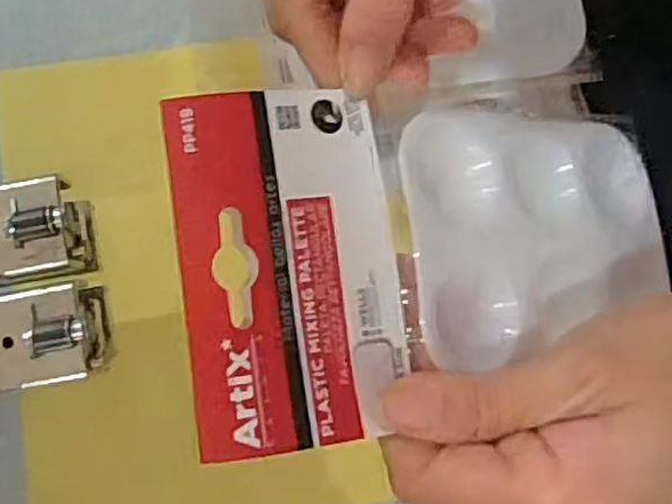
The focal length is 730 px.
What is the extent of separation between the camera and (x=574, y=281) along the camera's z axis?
0.888 ft

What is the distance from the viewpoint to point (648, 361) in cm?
20.9

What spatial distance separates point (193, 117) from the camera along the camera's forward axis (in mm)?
201

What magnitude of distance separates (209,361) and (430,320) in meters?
0.070

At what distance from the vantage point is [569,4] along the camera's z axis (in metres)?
0.328

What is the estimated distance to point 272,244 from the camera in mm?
207

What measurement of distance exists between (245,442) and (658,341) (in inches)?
4.32

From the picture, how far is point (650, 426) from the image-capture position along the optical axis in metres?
0.201

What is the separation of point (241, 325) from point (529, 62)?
0.608ft

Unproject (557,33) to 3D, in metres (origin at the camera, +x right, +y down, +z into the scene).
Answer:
(0.090, -0.094, 0.324)

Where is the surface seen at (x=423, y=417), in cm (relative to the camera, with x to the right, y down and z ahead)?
(2.1, 4.3, 21.6)

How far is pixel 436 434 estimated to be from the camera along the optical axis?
215mm

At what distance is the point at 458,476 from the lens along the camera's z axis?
20.8 centimetres

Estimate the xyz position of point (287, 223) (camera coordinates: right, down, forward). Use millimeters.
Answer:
(-15, -9, 209)

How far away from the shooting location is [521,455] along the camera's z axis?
8.20 inches
